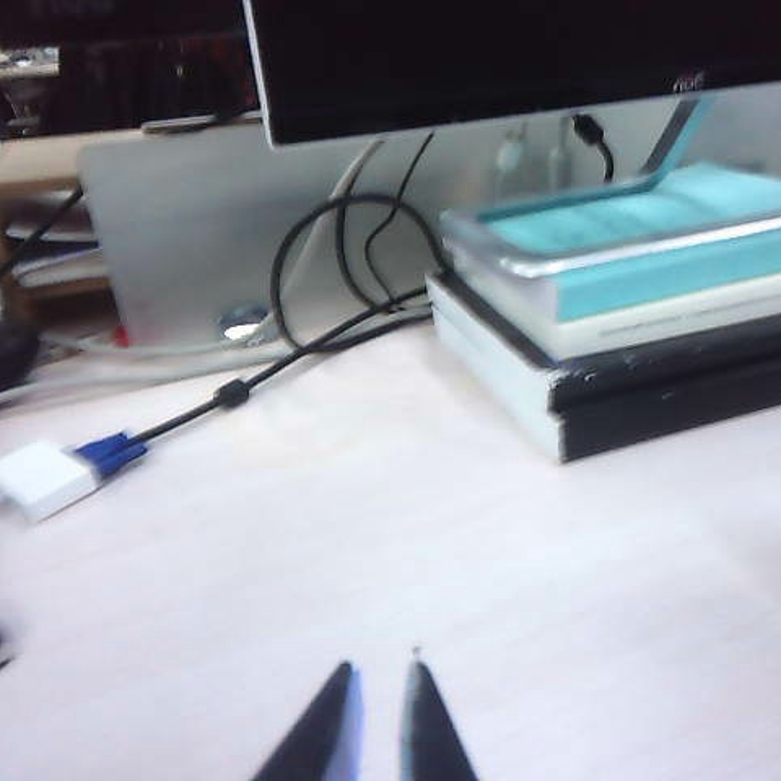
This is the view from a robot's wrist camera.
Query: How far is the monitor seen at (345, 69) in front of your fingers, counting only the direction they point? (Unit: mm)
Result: 358mm along the approach axis.
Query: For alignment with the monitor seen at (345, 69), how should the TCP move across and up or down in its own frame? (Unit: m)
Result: It's 0.051m left and 0.039m up in the gripper's frame.
